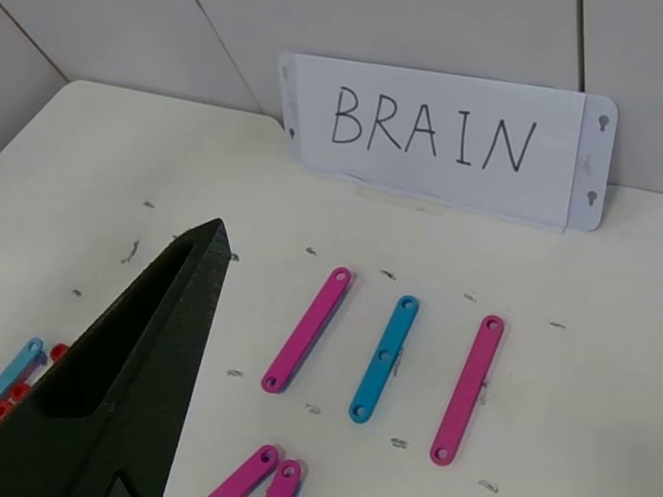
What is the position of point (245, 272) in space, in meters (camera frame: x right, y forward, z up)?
(-0.084, 0.624, -0.024)

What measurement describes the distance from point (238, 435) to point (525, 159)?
0.341 m

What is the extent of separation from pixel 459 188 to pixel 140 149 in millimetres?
438

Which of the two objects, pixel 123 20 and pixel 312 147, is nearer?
pixel 312 147

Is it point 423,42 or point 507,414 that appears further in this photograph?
point 423,42

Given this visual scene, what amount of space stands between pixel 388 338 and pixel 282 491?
0.146 meters

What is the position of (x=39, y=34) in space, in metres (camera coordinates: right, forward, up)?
(-0.399, 0.897, 0.296)

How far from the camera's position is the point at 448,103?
534 millimetres

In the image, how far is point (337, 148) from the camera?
0.636 meters

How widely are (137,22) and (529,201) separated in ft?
1.660

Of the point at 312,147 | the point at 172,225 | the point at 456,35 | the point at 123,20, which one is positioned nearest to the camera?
the point at 456,35

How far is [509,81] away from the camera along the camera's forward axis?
1.626 ft

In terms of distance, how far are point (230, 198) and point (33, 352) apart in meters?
0.248

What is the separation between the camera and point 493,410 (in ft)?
1.486

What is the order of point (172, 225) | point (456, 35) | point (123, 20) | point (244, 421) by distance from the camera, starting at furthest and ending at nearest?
point (123, 20) → point (172, 225) → point (244, 421) → point (456, 35)

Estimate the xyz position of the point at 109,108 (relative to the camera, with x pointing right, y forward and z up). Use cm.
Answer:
(-30.2, 88.3, 19.3)

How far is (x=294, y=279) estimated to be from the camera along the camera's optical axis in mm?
597

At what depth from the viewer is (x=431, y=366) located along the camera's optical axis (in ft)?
1.615

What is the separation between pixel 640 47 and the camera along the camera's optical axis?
1.330 ft

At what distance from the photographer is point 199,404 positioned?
553 mm

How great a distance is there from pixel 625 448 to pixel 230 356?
34.7 centimetres

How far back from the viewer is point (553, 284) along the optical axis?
1.621ft

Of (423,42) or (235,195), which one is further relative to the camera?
(235,195)
